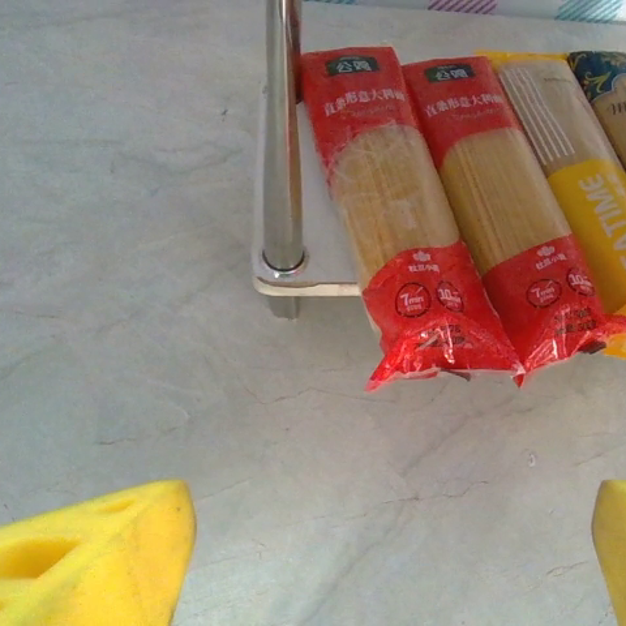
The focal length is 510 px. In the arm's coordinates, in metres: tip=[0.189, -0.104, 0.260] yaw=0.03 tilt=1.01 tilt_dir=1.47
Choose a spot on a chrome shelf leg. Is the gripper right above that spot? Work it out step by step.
Chrome shelf leg: at (283, 144)
Where the gripper would land: (313, 587)
Gap right in the picture ≈ -0.035 m
Gap up in the picture ≈ 0.169 m
Picture right, in the arm's axes = (cos(yaw), sin(yaw)) = (cos(0.03), sin(0.03)) = (1.000, 0.030)
Picture up, in the arm's axes = (-sin(yaw), cos(yaw)) = (-0.030, 1.000)
Move = gap right * picture right + gap up * picture up = -0.035 * (1.000, 0.030) + 0.169 * (-0.030, 1.000) = (-0.040, 0.168) m
New position = tip + move = (0.189, -0.104) + (-0.040, 0.168) = (0.149, 0.064) m
Distance to move = sqrt((-0.040)^2 + 0.168^2) = 0.173 m
Lined up (within 0.02 m)? 0.173 >= 0.02, so no
